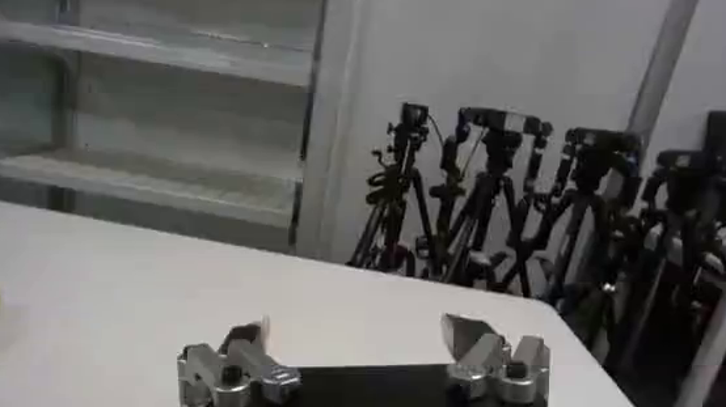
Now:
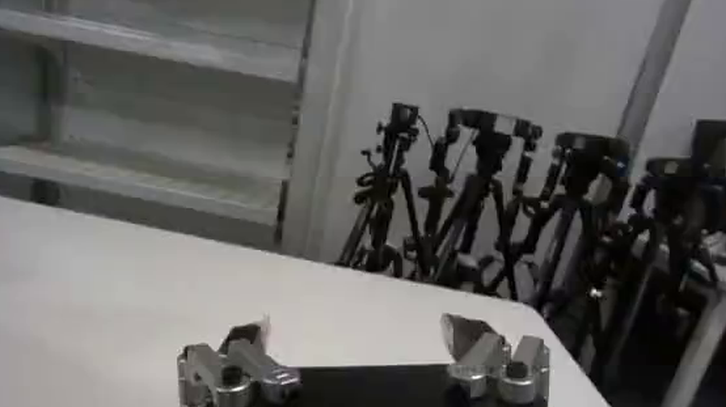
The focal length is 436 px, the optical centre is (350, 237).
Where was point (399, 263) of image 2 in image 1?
[411, 262]
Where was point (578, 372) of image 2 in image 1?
[594, 365]
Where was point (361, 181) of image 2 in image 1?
[372, 180]
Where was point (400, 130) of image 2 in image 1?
[410, 130]
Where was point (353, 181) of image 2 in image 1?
[364, 181]
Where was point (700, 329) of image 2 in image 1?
[715, 320]
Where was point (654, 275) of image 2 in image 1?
[667, 268]
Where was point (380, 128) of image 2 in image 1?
[391, 129]
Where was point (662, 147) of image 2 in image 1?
[673, 140]
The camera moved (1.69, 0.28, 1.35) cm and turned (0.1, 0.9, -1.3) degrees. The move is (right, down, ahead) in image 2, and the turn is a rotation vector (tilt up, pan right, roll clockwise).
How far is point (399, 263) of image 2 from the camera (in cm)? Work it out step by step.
In image 1: (411, 262)
Lens distortion: small
Without the rotation = (411, 262) rotated by (-0.1, -0.9, 1.3) degrees = (403, 264)
Shift in x = 403 − 399 = 4 px, too small to triangulate
Estimated depth ≈ 121.5 cm
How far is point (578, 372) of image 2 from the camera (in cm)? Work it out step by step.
In image 1: (594, 365)
Lens distortion: small
Without the rotation = (594, 365) rotated by (-0.1, -0.9, 1.3) degrees = (582, 370)
Shift in x = 582 − 578 = 4 px, too small to triangulate
Estimated depth ≈ 49.7 cm
